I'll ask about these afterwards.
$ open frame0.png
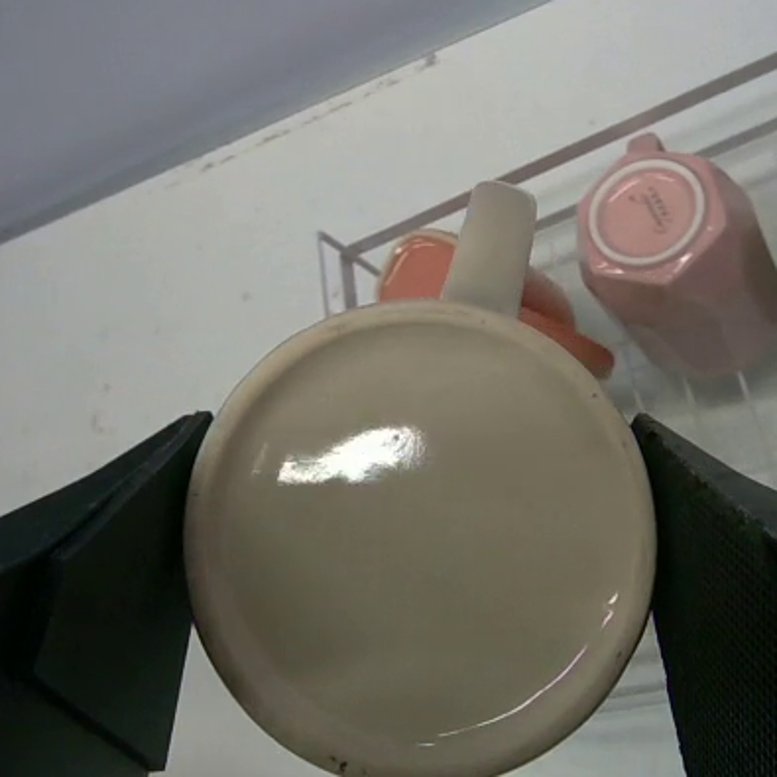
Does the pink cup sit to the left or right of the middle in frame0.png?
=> Right
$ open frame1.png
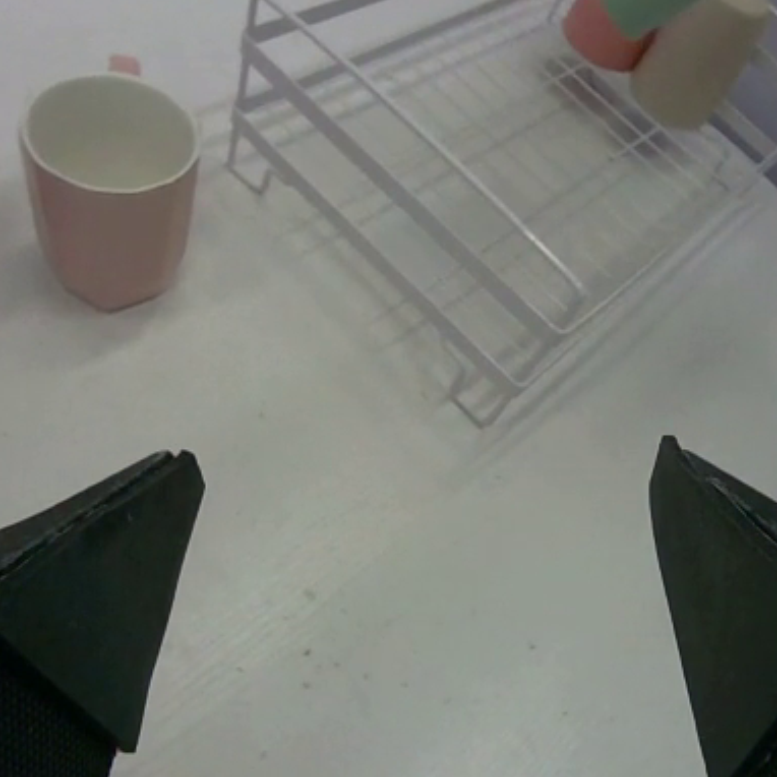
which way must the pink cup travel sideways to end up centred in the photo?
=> Left
